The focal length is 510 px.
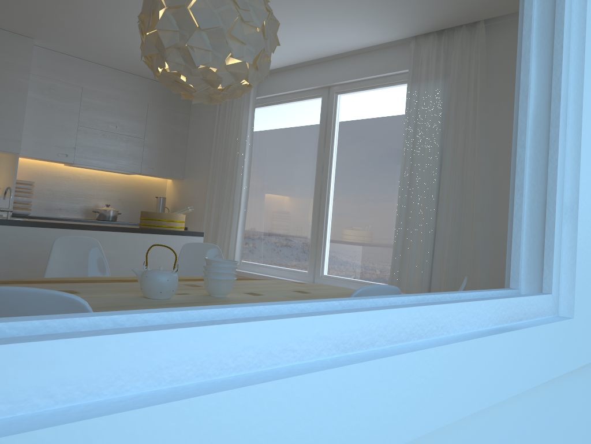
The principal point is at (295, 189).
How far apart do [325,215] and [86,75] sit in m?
3.10

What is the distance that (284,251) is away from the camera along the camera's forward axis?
525 cm

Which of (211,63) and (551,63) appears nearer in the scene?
(551,63)

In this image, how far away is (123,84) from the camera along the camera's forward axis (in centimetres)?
597

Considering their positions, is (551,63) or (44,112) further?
(44,112)

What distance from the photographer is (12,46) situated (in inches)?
195

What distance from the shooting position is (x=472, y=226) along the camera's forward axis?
3.71 metres

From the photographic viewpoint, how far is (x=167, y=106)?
638cm

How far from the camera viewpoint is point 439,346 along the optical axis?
0.40 meters

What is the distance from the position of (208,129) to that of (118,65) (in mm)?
1254

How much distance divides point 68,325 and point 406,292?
388cm

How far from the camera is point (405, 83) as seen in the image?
4.43m

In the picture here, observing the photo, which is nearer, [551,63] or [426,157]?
[551,63]

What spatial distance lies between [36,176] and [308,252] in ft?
10.3

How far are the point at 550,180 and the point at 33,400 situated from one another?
0.63 metres

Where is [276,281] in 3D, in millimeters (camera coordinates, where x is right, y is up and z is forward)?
(-115, -544, 3040)

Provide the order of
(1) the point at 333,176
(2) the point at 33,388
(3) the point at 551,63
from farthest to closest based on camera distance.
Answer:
(1) the point at 333,176 → (3) the point at 551,63 → (2) the point at 33,388

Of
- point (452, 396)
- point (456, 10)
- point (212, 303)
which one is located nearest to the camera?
point (452, 396)

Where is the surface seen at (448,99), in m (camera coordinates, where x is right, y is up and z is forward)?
(1.18, 0.70, 3.96)

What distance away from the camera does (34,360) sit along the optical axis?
0.68ft

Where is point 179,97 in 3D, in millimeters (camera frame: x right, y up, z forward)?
(-1480, 1165, 6499)

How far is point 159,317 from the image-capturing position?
0.96 ft

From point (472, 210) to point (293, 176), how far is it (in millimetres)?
2061
